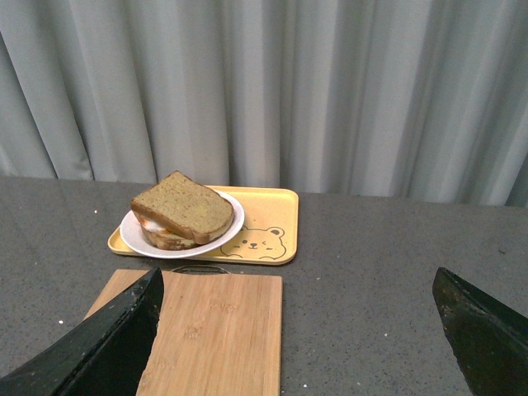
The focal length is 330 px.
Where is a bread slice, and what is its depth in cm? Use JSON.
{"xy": [182, 205], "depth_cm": 52.0}
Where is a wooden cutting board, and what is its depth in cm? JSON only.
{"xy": [217, 346], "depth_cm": 36.8}
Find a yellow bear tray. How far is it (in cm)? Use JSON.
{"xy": [266, 238], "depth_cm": 56.1}
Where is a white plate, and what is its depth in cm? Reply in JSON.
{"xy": [133, 237], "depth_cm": 52.6}
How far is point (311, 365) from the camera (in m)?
0.363
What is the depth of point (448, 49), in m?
0.577
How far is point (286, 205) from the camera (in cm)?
66.1
